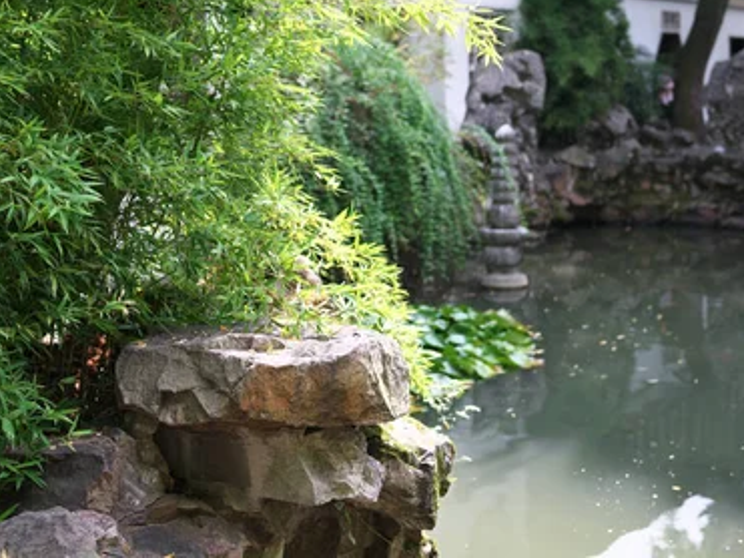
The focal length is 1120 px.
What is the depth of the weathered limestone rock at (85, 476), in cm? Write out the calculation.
Opposite edges: (44, 468), (165, 482)
Physical span ≈ 27.3 cm
Span in the image = sqrt((165 - 44)^2 + (482 - 468)^2) = 122 px
Distance = focal length * physical span / span in the image = 1120 * 27.3 / 122 = 250.6 cm
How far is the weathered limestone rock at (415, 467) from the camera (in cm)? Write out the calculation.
Opposite edges: (410, 417), (410, 529)
Physical span ≈ 29.4 cm
Span in the image = 529 - 417 = 112 px
Distance = focal length * physical span / span in the image = 1120 * 29.4 / 112 = 294.0 cm
